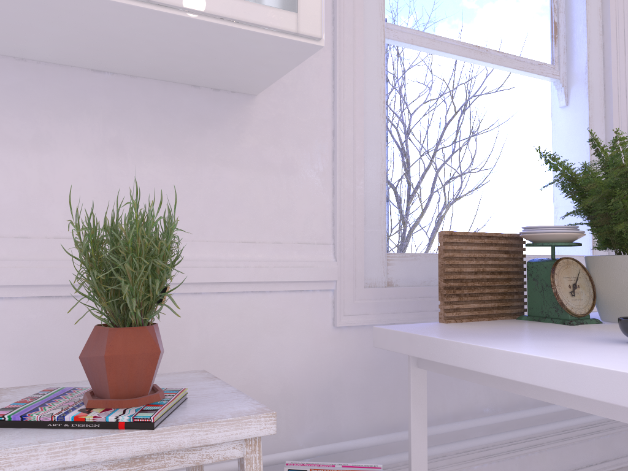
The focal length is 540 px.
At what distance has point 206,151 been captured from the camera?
1.43 metres

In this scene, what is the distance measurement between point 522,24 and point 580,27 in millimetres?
266

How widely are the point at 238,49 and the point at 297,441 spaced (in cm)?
104

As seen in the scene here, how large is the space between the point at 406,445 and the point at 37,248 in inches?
47.1

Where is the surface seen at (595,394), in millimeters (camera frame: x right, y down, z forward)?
(416, 234, 804)

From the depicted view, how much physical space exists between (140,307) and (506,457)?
1519mm

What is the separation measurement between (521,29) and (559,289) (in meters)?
1.33

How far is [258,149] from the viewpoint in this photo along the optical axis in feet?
4.92

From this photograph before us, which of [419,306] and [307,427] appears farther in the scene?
[419,306]

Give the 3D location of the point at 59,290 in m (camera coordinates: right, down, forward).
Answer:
(-0.58, 0.13, 1.24)

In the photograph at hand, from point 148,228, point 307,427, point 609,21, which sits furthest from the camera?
point 609,21

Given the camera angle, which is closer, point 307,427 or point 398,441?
point 307,427

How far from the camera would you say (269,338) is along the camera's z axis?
1490 millimetres

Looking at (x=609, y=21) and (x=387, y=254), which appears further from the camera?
(x=609, y=21)

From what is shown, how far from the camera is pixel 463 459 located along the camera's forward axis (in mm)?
1786

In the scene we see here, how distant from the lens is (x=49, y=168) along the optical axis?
4.11ft

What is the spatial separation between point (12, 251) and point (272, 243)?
0.63 m

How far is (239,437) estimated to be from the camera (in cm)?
83

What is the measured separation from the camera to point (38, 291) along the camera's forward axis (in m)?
1.22

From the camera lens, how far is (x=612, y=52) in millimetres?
2277

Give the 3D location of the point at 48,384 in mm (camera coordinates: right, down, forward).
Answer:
(-515, 290, 1055)

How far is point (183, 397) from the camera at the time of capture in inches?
36.3

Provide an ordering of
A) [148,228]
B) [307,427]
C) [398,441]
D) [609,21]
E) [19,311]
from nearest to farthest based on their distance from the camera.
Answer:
[148,228] → [19,311] → [307,427] → [398,441] → [609,21]
